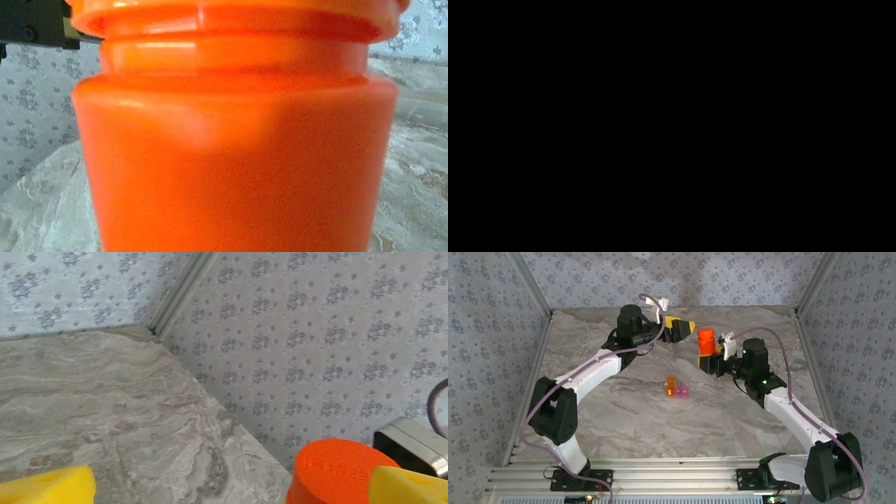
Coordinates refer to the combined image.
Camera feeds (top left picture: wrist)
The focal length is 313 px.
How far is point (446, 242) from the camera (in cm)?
28.9
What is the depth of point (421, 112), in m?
0.404
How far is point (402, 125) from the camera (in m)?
0.400
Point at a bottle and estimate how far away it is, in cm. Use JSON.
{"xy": [235, 186], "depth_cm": 4.2}
